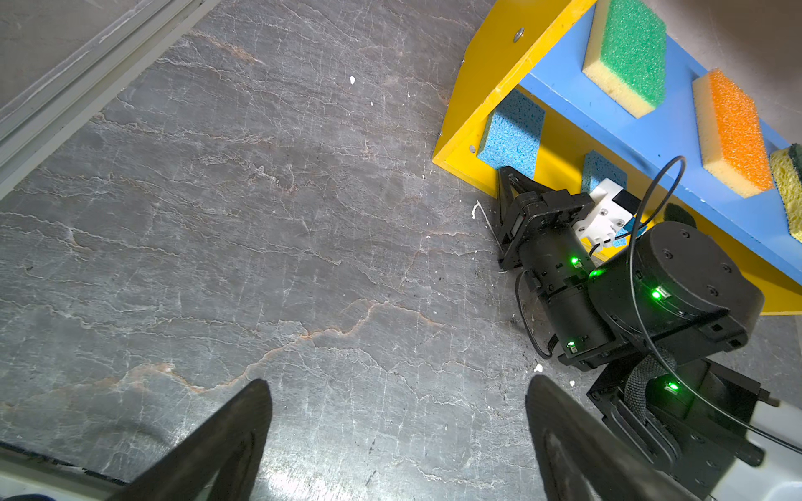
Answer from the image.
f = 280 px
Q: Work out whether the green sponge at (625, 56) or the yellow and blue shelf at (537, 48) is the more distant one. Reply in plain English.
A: the green sponge
